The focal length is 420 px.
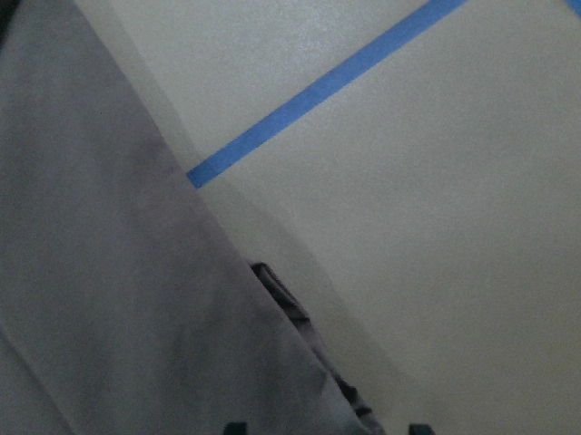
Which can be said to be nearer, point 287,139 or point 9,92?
point 287,139

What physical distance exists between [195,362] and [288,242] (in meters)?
0.065

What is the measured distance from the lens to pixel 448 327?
0.161 m

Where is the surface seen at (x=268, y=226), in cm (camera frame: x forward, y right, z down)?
(18.4, -1.0, 0.4)

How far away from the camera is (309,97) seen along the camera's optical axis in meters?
0.189

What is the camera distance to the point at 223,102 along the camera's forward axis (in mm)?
198

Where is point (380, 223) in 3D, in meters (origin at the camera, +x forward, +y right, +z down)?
(0.173, 0.037, 0.003)

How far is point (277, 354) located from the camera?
0.172 metres

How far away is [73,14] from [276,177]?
14.6 centimetres

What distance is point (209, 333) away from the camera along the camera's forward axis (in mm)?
180

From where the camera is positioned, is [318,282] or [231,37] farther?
[231,37]

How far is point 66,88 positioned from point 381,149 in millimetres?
165

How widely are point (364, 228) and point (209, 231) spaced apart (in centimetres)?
6.8

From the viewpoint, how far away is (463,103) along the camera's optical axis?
0.567ft

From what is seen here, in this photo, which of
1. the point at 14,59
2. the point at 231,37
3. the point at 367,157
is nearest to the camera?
the point at 367,157

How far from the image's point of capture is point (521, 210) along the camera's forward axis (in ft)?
0.530

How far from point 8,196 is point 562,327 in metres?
0.255

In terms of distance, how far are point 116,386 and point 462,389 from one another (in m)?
0.144

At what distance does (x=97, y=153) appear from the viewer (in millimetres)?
206

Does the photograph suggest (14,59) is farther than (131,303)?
Yes

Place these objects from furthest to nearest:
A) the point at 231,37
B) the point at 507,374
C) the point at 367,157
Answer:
the point at 231,37 → the point at 367,157 → the point at 507,374

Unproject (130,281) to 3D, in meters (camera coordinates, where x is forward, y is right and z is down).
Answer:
(0.190, -0.073, 0.030)

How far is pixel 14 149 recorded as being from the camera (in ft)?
0.711
